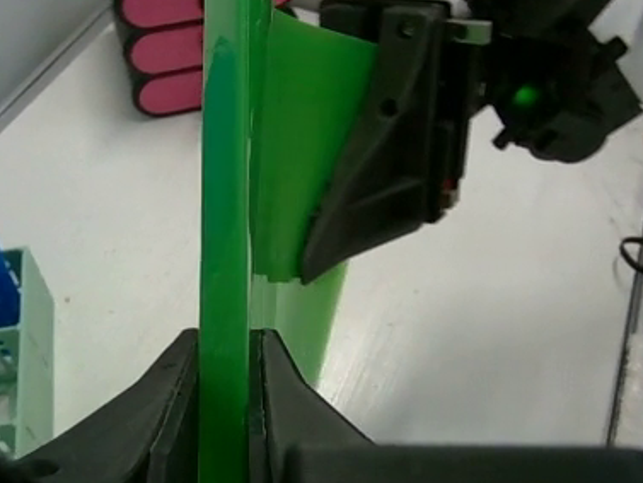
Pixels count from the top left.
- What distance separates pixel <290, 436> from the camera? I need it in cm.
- 8.4 centimeters.
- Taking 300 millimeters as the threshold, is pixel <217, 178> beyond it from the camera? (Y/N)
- N.
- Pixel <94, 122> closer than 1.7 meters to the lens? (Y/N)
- Y.
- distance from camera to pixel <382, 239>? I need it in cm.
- 31.0 centimeters.
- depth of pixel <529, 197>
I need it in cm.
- 73.6 centimeters.
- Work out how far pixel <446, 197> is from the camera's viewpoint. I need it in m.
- 0.318 meters.
